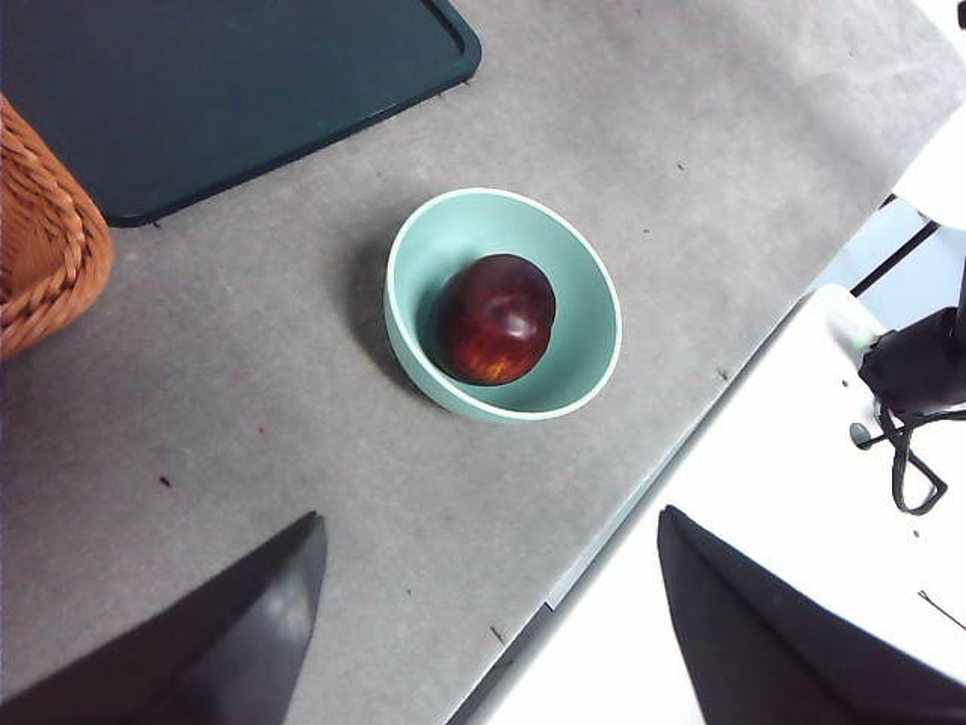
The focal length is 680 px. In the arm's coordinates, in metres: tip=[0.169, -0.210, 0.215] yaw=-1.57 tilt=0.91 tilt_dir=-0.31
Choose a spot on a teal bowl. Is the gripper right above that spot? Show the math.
Teal bowl: pixel (581, 385)
Spot straight below the gripper: (328, 647)
Offset right in the image ≈ 0.103 m
Offset up in the image ≈ 0.116 m
Image right, in the arm's axes = (cos(yaw), sin(yaw)) = (cos(-1.57), sin(-1.57)) = (0.001, -1.000)
Image up, in the arm's axes = (-sin(yaw), cos(yaw)) = (1.000, 0.001)
Move = offset right · image right + offset up · image up = 0.103 · (0.001, -1.000) + 0.116 · (1.000, 0.001) = (0.116, -0.103) m
Target = tip + move = (0.169, -0.210) + (0.116, -0.103) = (0.285, -0.313) m
Distance to move = √(0.116² + (-0.103)²) = 0.155 m
Lined up (within 0.02 m)? 0.155 ≥ 0.02, so no
